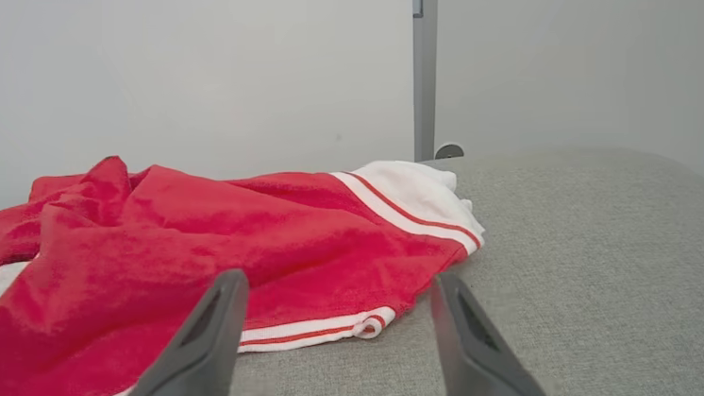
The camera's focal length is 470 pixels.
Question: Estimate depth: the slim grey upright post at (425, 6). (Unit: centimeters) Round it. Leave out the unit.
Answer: 59

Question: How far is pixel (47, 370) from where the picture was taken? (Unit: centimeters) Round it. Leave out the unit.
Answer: 24

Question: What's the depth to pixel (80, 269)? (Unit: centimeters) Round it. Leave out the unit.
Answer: 26

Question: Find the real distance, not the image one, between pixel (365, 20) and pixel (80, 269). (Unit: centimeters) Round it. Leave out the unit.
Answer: 44

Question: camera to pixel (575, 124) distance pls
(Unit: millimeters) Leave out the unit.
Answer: 706

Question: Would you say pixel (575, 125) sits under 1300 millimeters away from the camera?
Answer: yes

